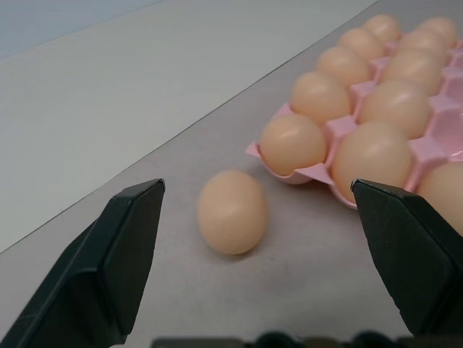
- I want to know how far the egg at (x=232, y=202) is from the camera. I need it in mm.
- Approx. 145 millimetres
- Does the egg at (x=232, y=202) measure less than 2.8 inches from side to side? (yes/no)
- Yes
